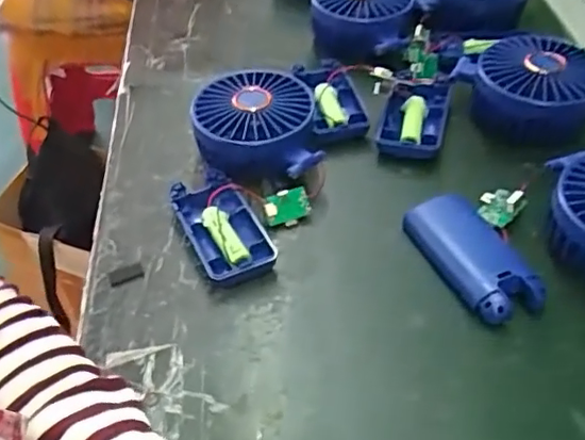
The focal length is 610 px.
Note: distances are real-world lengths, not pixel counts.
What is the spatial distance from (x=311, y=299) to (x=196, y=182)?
126mm

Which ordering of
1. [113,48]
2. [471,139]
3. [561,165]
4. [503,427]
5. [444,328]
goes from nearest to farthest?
[503,427] → [444,328] → [561,165] → [471,139] → [113,48]

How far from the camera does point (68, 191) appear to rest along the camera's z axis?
100.6 centimetres

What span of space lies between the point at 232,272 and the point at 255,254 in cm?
2.1

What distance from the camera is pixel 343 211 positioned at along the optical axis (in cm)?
43.0

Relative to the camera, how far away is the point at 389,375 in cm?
34.1

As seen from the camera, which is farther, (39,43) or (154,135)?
(39,43)

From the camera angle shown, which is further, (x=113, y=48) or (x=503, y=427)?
(x=113, y=48)

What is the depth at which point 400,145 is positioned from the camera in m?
0.455

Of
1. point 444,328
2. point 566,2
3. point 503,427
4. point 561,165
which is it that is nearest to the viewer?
point 503,427

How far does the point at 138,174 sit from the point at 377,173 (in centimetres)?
17.4

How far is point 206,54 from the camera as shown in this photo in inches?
21.32

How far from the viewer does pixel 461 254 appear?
0.384 m

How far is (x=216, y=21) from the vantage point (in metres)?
0.587

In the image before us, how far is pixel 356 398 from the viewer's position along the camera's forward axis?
33.4 centimetres

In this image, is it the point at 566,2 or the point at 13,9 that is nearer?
the point at 566,2

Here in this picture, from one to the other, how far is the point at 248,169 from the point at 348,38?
17.1cm

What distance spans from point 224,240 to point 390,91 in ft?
0.611

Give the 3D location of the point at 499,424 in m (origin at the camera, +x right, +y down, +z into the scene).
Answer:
(0.105, 0.105, 0.322)

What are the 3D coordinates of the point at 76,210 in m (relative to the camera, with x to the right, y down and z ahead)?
(-0.367, -0.016, 1.011)

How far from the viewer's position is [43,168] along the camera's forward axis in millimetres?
999

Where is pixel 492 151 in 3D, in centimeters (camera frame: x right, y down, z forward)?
(14.2, -4.8, 46.1)

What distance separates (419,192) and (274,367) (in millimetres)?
164
